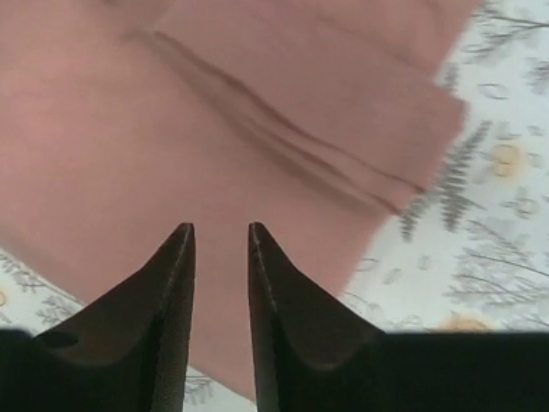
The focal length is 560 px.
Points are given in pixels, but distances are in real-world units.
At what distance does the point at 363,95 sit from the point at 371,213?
0.056 m

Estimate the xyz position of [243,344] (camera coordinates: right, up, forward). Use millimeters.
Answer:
(-15, -64, 265)

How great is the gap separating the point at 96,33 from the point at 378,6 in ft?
0.395

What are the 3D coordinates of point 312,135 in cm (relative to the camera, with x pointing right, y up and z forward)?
(1.4, 2.6, 20.8)

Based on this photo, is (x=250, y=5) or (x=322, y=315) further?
(x=250, y=5)

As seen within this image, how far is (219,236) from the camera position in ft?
0.831

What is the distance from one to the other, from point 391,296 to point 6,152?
7.42 inches

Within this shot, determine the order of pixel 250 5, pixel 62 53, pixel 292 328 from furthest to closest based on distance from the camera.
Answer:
pixel 62 53 > pixel 250 5 > pixel 292 328

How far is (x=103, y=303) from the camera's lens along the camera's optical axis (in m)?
0.092

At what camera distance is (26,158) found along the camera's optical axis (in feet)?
0.821

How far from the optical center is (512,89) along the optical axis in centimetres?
23.3

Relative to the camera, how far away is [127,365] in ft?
0.204

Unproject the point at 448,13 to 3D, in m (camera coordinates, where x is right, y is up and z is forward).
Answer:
(0.070, 0.077, 0.227)

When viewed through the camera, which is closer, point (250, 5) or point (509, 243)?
point (250, 5)

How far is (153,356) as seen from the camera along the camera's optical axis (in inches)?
3.15

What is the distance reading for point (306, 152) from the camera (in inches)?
8.43

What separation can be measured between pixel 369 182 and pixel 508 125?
71 mm

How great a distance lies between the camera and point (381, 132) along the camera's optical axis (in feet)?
0.688

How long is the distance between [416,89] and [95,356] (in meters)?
0.177

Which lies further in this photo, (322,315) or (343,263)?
(343,263)

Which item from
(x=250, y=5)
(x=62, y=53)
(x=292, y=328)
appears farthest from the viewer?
(x=62, y=53)

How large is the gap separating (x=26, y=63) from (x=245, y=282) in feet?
0.459

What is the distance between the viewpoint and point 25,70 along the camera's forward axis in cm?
24.1
